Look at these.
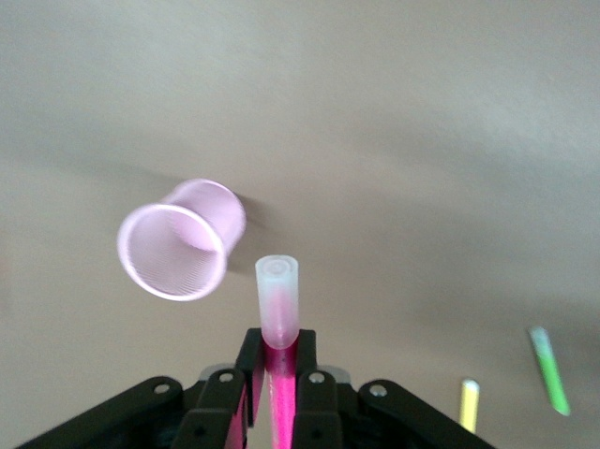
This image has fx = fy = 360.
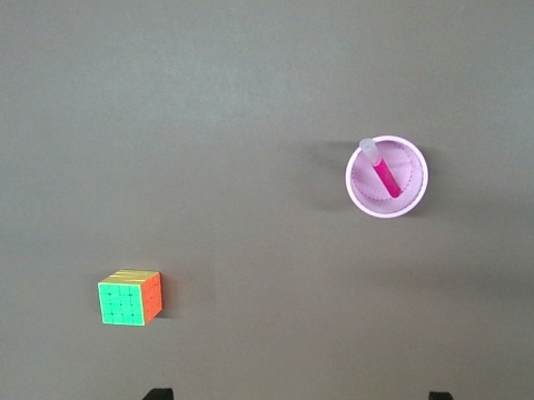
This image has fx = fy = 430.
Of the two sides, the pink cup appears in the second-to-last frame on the left.
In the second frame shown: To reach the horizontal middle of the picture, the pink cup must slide left.
